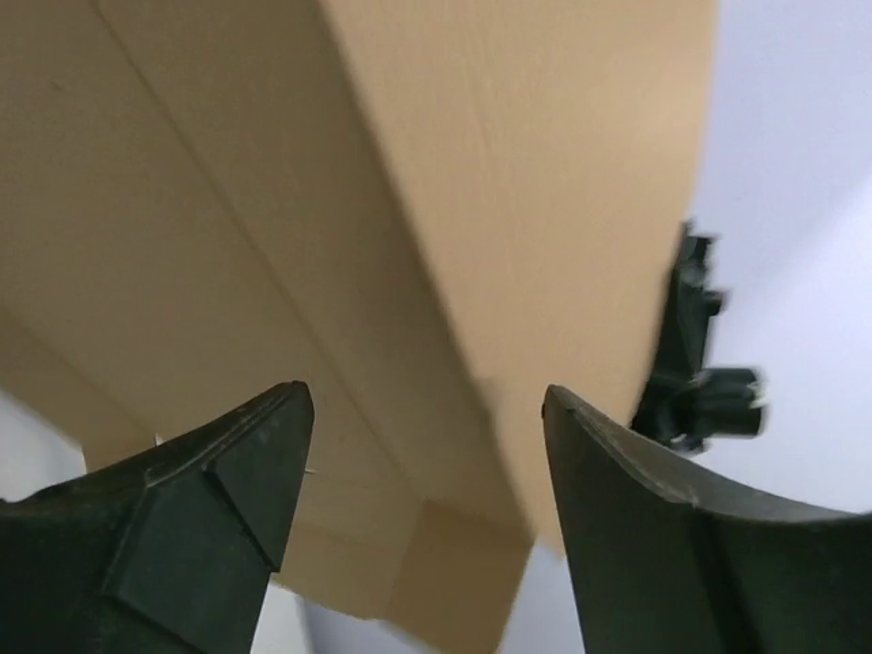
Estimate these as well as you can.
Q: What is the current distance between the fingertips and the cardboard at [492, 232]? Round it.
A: 5 centimeters
